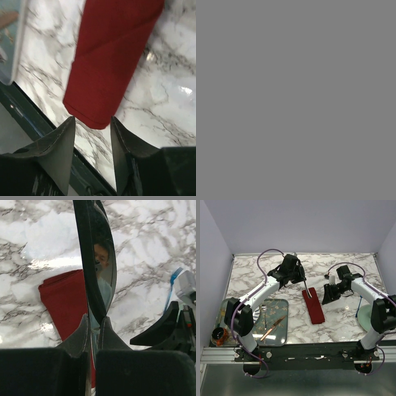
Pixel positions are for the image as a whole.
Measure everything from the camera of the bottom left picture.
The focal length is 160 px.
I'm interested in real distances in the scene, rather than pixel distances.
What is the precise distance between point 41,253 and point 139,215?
0.26 m

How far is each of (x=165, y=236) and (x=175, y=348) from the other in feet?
1.20

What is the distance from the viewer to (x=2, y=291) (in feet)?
0.87

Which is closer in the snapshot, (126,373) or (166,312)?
(126,373)

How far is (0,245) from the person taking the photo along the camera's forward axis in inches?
10.07

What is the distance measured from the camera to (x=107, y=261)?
0.350 feet

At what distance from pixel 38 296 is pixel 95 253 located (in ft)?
0.73

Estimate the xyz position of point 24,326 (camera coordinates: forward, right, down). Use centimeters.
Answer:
(28.9, -13.0, 5.0)

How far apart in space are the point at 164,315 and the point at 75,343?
222 millimetres

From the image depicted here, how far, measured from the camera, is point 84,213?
8.7cm

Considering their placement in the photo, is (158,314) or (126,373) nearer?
(126,373)

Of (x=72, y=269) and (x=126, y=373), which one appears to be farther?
(x=72, y=269)

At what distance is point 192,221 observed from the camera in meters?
0.52

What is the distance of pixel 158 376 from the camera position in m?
0.03

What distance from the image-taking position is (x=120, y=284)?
39.1cm

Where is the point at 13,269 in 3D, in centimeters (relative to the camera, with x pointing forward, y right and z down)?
(26.9, -13.9, -4.7)

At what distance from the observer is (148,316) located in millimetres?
463
